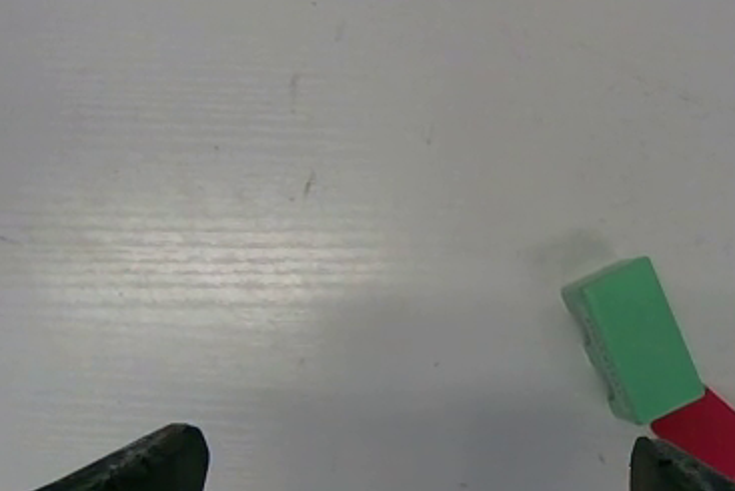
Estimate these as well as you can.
| object width the green block | 36mm. |
| length estimate for the green block | 60mm. |
